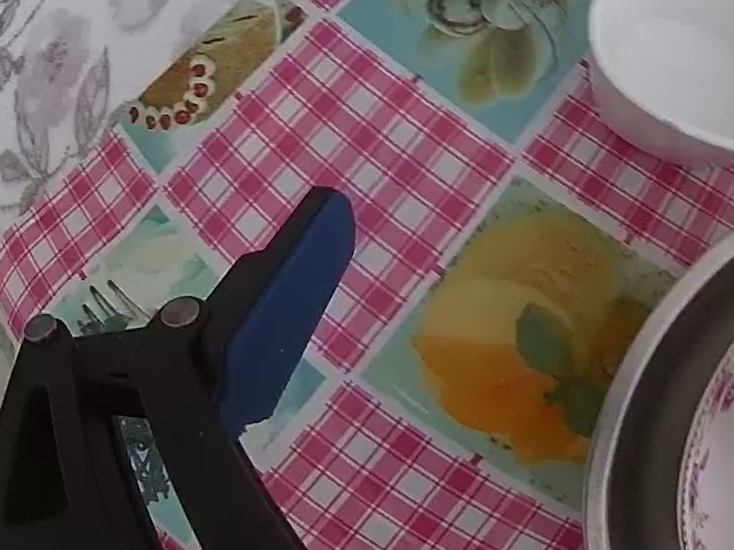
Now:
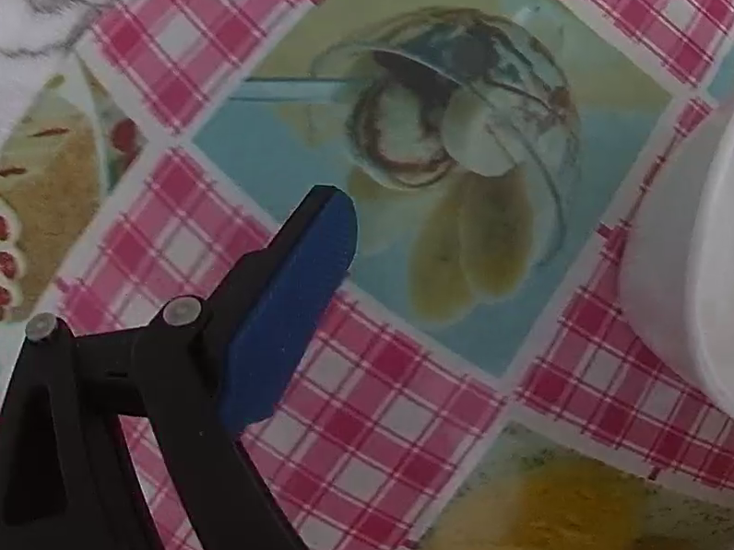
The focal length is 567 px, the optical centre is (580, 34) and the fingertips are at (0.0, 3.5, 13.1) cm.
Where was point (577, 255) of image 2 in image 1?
[565, 76]
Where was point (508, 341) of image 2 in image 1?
[518, 122]
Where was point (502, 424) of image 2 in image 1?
[511, 176]
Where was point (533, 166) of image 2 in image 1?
[537, 25]
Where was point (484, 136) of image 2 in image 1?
[506, 9]
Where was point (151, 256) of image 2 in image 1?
[303, 74]
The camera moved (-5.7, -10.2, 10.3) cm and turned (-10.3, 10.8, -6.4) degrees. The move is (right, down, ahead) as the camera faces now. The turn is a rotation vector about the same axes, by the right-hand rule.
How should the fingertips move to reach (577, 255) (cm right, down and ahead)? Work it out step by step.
Match in image 1: (565, 76)
Lens distortion: small
Without the rotation = (565, 76) rotated by (10.3, -10.8, 6.4) degrees = (457, -35)
Shift in y = -35 - 255 = -290 px
Pixels from centre = -35 - 34 = -69 px
Depth = (focal length · move down - pixels from centre · move ahead) / shift = (567 · (-10.2) - (-69) · 10.3) / (-290) = (-5783.4 - (-710.7)) / (-290) = -5072.7 / (-290) = 17.5 cm
Right of the camera ≈ -0.1 cm
Down from the camera ≈ 7.2 cm
Offset = (right, down, depth) - fingertips = (-0.1, 7.2, 17.5) - (0.0, 3.5, 13.1) = (-0.1, 3.7, 4.4) cm
Between the fingers? no
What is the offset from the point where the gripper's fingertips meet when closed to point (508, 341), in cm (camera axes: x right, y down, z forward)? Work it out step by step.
Match in image 1: (518, 122)
Lens distortion: too large to triangulate
Depth by eye ≈ 14.9 cm
Right of the camera ≈ -2.1 cm
Down from the camera ≈ 9.1 cm
Offset = (right, down, depth) - fingertips = (-2.1, 9.1, 14.9) - (0.0, 3.5, 13.1) = (-2.1, 5.6, 1.8) cm
Between the fingers? no
